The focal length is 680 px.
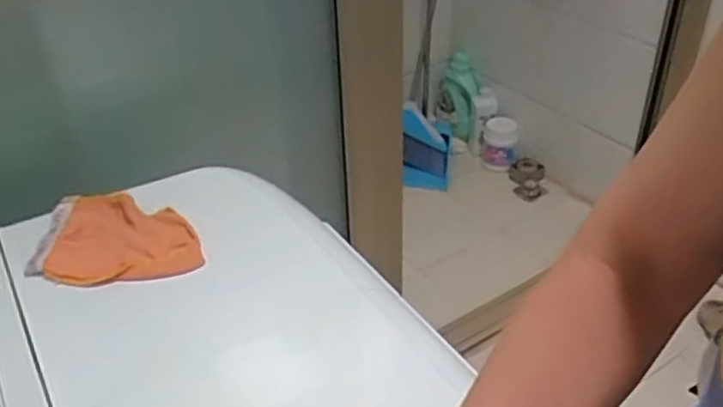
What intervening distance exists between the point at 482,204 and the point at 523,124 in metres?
0.31

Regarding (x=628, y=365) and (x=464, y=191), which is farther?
(x=464, y=191)

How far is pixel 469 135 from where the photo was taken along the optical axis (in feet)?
7.14

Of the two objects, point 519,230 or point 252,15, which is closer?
point 252,15

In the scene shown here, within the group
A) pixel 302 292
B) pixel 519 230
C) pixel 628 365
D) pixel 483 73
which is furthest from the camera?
pixel 483 73

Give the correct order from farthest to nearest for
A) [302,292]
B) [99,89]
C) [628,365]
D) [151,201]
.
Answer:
[99,89] > [151,201] > [302,292] > [628,365]

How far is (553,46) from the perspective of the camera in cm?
189.2

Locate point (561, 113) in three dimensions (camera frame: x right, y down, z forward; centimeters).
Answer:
(59.7, -26.8, 203.7)

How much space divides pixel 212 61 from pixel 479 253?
97.3 cm

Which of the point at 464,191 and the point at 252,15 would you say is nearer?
the point at 252,15

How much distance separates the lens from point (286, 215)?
2.303 ft

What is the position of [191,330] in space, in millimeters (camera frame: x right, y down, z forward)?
(-148, 110, 593)

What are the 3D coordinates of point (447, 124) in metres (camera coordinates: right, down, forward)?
(0.271, -0.247, 2.140)

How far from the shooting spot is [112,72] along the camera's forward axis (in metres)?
1.02

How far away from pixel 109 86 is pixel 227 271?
1.785 feet

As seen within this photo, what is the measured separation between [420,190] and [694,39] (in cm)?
83.8

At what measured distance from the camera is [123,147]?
46.65 inches

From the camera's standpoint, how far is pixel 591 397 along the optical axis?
1.140ft

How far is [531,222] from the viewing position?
1.95m

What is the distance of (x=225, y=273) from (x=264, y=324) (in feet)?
0.22

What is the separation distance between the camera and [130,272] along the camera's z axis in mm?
622

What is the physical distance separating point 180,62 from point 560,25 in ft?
3.81

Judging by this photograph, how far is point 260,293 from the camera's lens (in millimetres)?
621
